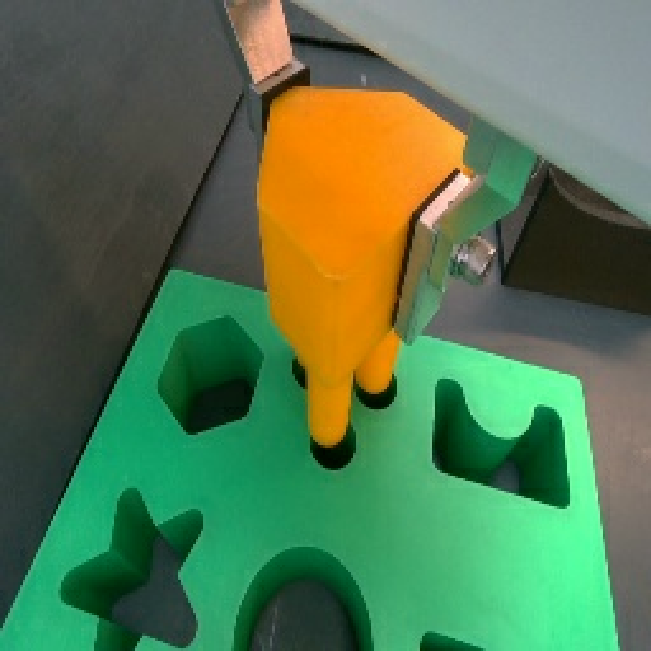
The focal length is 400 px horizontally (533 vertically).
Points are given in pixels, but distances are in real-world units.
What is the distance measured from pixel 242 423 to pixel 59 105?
19.0 cm

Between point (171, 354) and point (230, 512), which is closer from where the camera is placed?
point (230, 512)

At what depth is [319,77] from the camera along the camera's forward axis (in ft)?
1.386

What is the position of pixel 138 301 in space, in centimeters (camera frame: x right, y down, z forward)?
(-12.2, -1.4, 26.9)

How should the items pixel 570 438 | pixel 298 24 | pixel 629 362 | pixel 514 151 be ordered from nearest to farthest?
pixel 514 151
pixel 570 438
pixel 629 362
pixel 298 24

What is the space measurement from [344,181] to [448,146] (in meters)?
0.037

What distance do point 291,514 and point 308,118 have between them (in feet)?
0.390

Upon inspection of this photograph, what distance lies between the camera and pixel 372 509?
17.2 centimetres

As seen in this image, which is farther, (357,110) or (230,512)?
(230,512)

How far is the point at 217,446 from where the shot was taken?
0.183 m

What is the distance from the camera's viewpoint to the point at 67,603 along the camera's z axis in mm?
156

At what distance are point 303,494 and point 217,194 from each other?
229 millimetres

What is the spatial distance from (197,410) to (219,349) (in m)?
0.035

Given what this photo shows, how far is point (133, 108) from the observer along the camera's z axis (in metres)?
0.287

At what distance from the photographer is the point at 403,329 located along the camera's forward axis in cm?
13.5

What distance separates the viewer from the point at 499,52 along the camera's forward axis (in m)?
0.062

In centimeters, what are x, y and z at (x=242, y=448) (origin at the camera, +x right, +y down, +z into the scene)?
(-3.4, 4.1, 18.3)

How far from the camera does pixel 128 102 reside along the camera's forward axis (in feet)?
0.931

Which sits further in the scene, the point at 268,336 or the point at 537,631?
the point at 268,336

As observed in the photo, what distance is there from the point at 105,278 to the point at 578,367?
1.032ft

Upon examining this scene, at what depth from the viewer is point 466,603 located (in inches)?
6.15

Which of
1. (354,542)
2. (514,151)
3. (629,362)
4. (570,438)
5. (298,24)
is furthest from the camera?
(298,24)

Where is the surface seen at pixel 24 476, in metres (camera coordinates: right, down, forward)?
(-0.149, 0.057, 0.200)
